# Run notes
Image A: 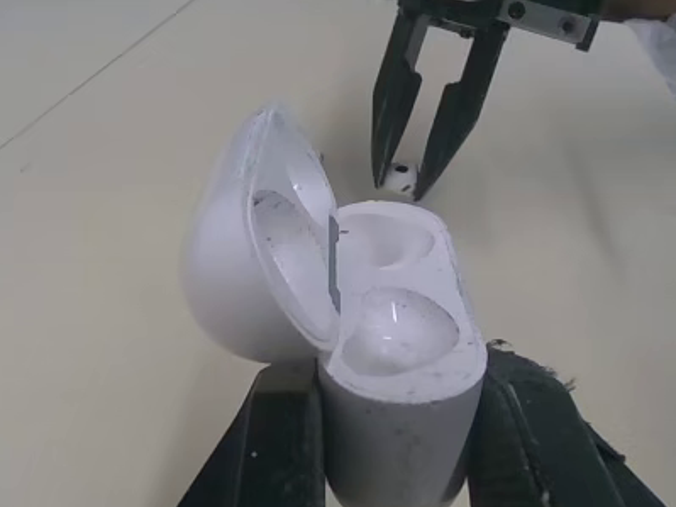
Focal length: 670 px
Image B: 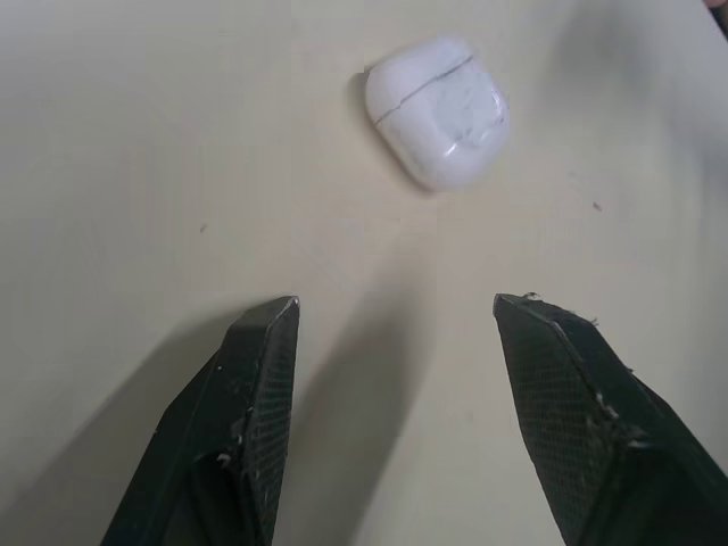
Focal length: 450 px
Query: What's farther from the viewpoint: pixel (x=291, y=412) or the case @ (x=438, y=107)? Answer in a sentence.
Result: The case @ (x=438, y=107) is the more distant one.
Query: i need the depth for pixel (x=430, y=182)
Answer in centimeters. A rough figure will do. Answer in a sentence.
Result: The camera is 14 cm from pixel (x=430, y=182).
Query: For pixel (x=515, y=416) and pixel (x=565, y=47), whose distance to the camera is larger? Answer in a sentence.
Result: Pixel (x=565, y=47) is farther.
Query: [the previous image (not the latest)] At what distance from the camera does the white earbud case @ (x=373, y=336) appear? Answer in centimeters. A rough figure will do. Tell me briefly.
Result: Roughly 8 cm.
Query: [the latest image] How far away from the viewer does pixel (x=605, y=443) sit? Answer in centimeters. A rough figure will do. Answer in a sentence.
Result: The depth is 6 cm.
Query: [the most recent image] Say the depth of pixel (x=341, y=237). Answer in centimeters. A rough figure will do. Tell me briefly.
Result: Somewhere near 12 cm.
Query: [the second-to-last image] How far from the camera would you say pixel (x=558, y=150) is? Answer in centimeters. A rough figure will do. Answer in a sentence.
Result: The camera is 38 cm from pixel (x=558, y=150).
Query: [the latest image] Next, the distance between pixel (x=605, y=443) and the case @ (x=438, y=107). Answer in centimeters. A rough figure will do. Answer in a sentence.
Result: I'd say 10 cm.
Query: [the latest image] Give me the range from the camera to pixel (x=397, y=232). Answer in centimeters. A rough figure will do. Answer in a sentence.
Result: It's roughly 13 cm from the lens.
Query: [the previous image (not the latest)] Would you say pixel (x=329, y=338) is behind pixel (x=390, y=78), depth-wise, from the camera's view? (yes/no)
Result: no
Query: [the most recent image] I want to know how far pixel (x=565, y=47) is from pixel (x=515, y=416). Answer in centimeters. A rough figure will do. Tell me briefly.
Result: approx 21 cm
